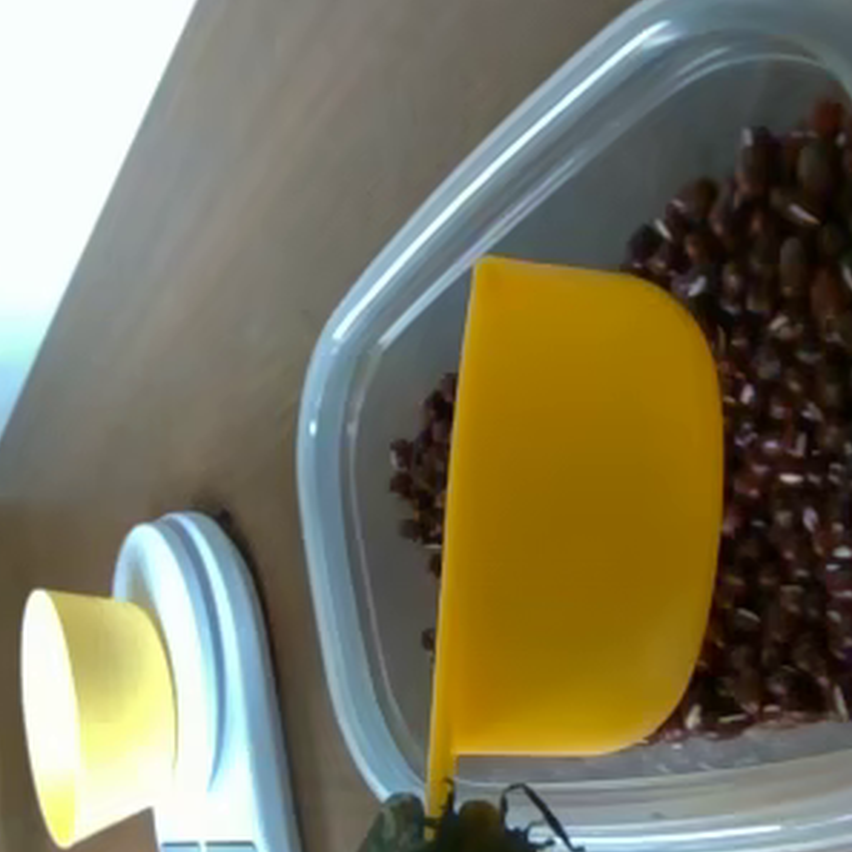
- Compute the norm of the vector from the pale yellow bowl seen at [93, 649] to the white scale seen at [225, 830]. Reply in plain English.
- They're about 4 in apart.
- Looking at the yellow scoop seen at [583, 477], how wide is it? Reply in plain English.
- 1 in wide.
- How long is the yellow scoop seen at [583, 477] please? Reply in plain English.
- Estimated 2 in.
